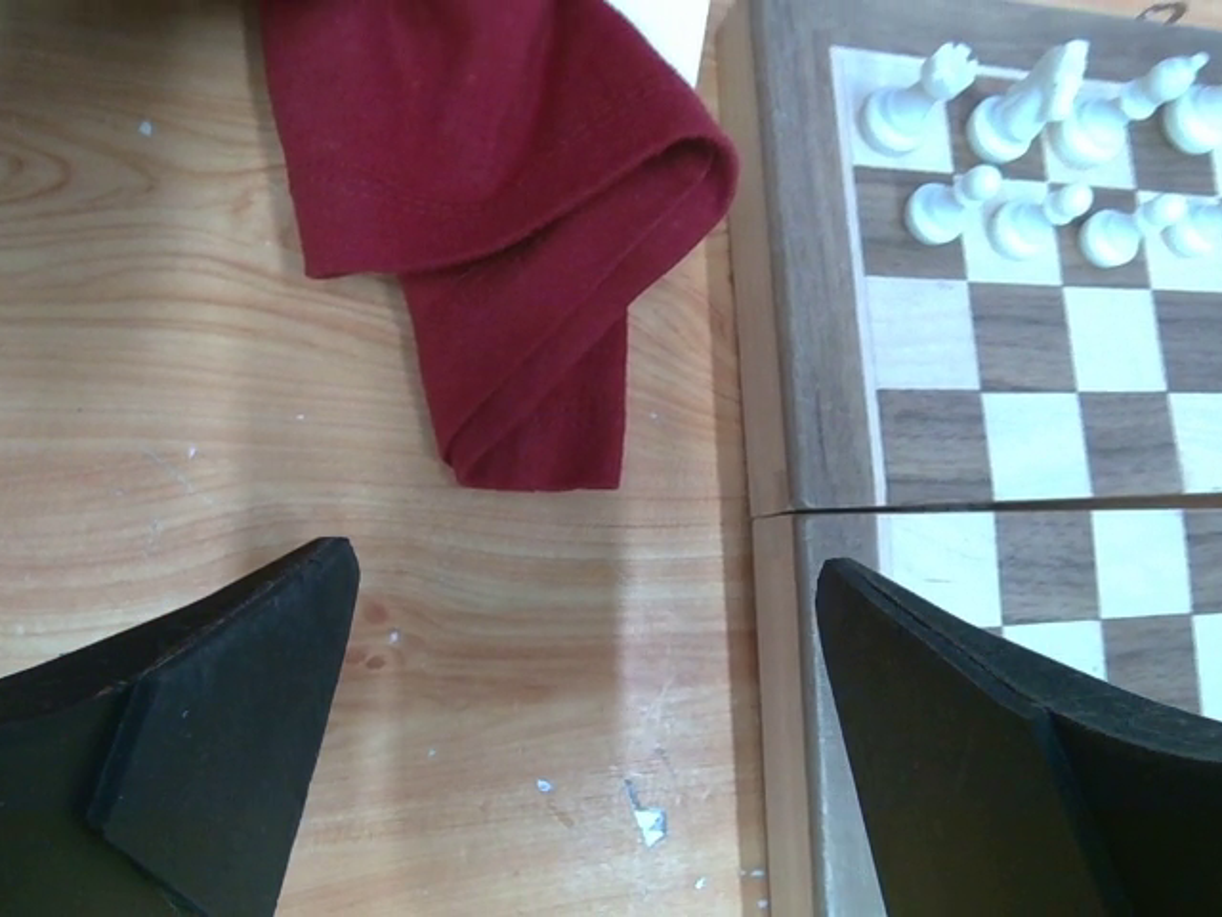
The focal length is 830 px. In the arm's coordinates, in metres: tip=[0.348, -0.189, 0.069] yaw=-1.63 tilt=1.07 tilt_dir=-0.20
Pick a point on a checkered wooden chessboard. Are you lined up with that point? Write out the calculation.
Checkered wooden chessboard: at (1171, 373)
Spot straight below the gripper: (528, 582)
Offset right in the image ≈ 0.174 m
Offset up in the image ≈ 0.060 m
Image right, in the arm's axes = (cos(yaw), sin(yaw)) = (cos(-1.63), sin(-1.63)) = (-0.059, -0.998)
Image up, in the arm's axes = (-sin(yaw), cos(yaw)) = (0.998, -0.059)
Move = offset right × image right + offset up × image up = 0.174 × (-0.059, -0.998) + 0.060 × (0.998, -0.059) = (0.050, -0.177) m
New position = tip + move = (0.348, -0.189) + (0.050, -0.177) = (0.398, -0.366) m
Distance to move = √(0.050² + (-0.177)²) = 0.184 m
Lined up (within 0.02 m)? 0.184 ≥ 0.02, so no
